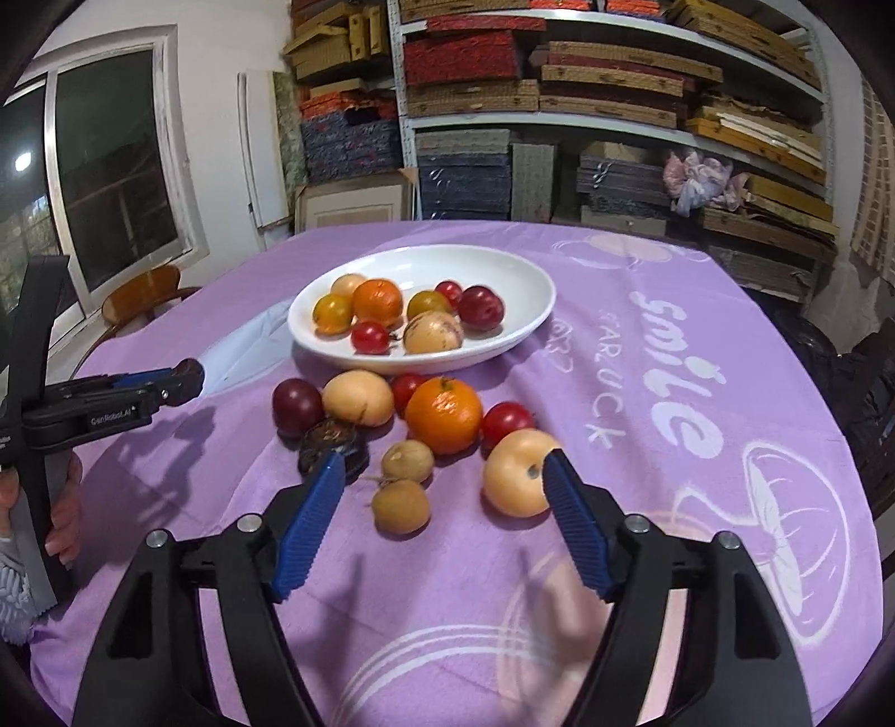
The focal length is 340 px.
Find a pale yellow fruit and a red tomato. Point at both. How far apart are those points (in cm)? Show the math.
Pale yellow fruit: pixel (358, 397), depth ≈ 20.6 cm
Red tomato: pixel (504, 418), depth ≈ 19.0 cm
Gap in the image plane ≈ 8.7 cm
Depth gap = 20.6 - 19.0 = 1.6 cm
Straight-line distance = √(gap in the image plane² + depth gap²) = √(8.7² + 1.6²) = 8.8 cm
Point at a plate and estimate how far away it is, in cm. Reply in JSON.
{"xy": [526, 288], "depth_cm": 33.9}
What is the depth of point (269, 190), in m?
1.36
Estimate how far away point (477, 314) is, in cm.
27.9
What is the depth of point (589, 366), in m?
0.25
